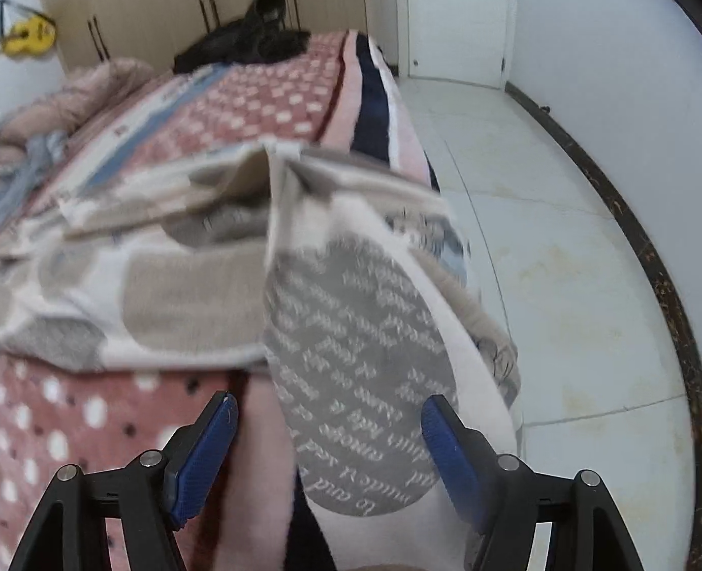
In terms of distance to the camera, between the surface at (502,74) and the surface at (217,503) the larger belongs to the surface at (502,74).
The 3D distance between the surface at (419,156) and the surface at (258,304) comes to 23 centimetres.
Depth comparison of the surface at (175,391) and the surface at (527,237): the farther is the surface at (527,237).
